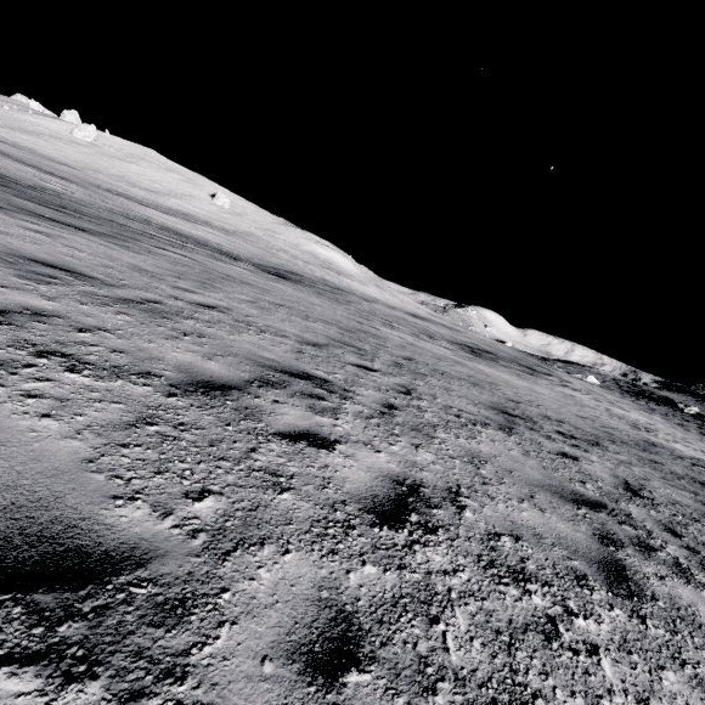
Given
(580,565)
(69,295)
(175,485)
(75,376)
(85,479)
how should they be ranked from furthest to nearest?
(69,295) → (580,565) → (75,376) → (175,485) → (85,479)

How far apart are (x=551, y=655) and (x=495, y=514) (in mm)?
1486

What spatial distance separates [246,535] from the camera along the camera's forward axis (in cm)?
221

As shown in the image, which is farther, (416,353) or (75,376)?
(416,353)

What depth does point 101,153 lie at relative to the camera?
6222 centimetres

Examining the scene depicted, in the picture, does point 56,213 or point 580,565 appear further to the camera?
point 56,213

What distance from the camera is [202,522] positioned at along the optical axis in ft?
7.11

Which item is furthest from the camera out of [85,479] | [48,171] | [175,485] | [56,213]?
[48,171]

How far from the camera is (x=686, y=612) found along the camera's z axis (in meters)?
3.43

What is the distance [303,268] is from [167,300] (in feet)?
141

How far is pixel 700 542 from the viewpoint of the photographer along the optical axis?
548 cm

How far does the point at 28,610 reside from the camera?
55.9 inches

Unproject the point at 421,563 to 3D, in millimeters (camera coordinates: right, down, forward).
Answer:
(447, 1376, 2604)

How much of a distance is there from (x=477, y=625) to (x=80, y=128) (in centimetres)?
8804

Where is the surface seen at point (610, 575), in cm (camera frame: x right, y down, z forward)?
(225, 194, 351)

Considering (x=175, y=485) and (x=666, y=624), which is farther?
(x=666, y=624)

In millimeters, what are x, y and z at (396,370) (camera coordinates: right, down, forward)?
(1003, 391, 8876)

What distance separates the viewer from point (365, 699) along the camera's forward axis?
162 cm

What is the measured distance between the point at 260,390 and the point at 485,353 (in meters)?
29.0

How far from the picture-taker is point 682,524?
5.99m

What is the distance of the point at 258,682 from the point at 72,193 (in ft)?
90.9

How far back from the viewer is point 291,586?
2.00 metres

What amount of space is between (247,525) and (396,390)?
4.89 m
